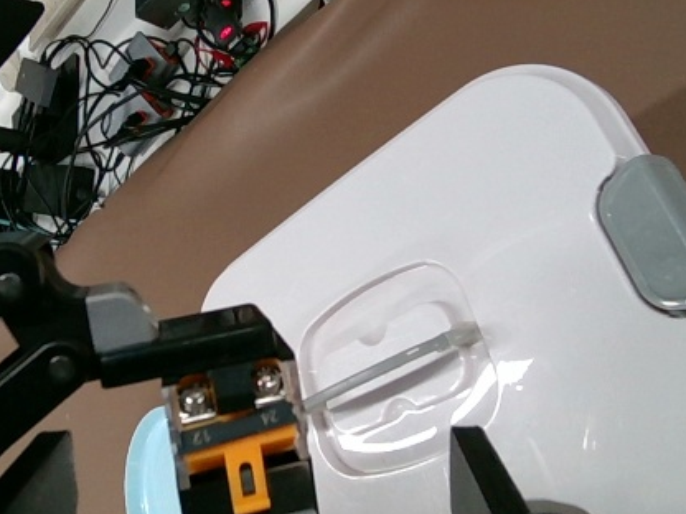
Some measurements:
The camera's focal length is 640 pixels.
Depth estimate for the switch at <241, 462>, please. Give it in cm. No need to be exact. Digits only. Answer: 16
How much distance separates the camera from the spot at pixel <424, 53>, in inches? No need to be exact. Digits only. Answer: 21
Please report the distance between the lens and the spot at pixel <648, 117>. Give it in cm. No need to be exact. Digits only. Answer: 42
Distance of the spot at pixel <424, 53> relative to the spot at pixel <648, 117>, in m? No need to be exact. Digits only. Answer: 0.20
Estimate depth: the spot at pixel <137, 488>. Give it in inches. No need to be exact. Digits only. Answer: 29
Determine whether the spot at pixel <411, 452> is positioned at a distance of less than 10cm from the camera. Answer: no
